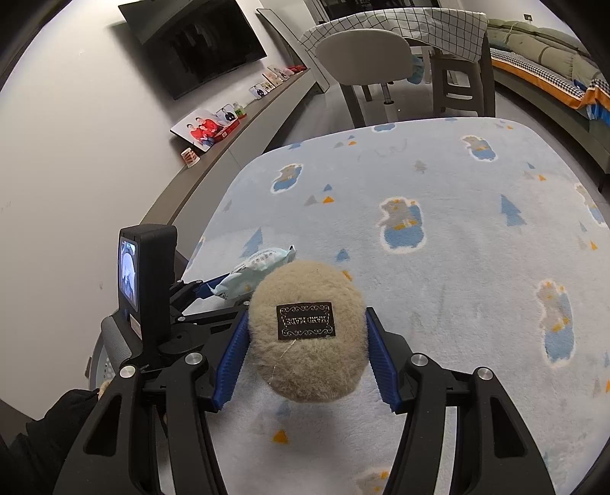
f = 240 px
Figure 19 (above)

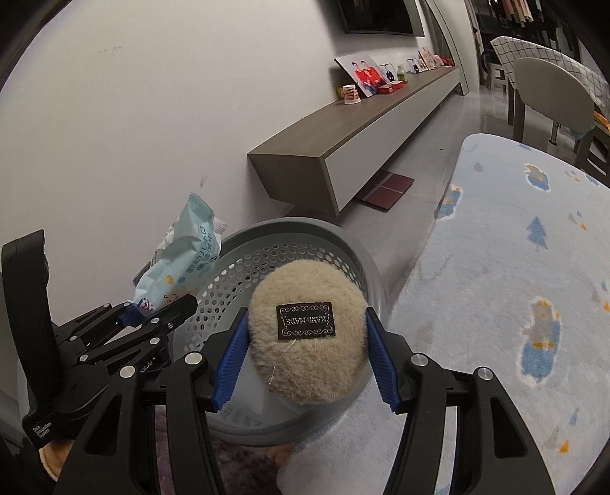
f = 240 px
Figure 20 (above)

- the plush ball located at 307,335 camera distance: 0.101 m
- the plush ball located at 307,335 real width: 0.055 m
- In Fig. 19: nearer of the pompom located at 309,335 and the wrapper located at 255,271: The pompom
